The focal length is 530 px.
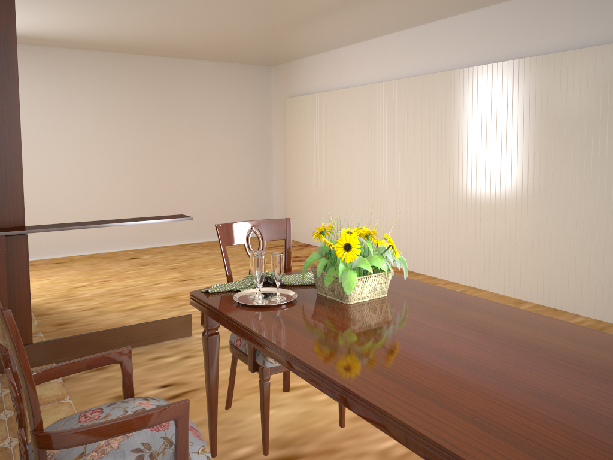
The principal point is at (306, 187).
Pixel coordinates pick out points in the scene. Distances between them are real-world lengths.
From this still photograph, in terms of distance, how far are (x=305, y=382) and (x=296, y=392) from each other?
120 millimetres

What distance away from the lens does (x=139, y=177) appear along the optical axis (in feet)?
22.1

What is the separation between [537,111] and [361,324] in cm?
332

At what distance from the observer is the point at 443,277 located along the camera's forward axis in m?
5.02

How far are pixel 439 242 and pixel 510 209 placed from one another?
866 mm

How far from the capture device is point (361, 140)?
19.5 ft

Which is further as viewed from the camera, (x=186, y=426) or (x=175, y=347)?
(x=175, y=347)

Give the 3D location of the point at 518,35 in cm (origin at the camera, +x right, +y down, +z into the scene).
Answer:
(173, -124, 431)

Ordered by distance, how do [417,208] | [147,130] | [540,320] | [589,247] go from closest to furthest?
[540,320]
[589,247]
[417,208]
[147,130]

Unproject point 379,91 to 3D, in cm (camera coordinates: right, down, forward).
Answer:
(78, -103, 567)

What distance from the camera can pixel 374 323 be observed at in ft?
4.68

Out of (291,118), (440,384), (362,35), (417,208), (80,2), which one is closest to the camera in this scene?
(440,384)

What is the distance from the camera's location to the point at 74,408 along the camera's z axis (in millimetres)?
2535

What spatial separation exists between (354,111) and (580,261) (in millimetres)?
2974

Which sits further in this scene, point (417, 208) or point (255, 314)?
point (417, 208)

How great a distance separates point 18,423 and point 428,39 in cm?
481

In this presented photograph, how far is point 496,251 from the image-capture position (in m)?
4.51

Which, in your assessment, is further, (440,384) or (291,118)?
(291,118)

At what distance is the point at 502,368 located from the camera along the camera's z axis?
1.13 meters

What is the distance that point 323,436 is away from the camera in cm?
228

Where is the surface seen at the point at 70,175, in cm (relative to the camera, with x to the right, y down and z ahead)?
(-280, -15, 630)

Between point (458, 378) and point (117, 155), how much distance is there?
616 cm

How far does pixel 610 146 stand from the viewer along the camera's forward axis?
3676 mm
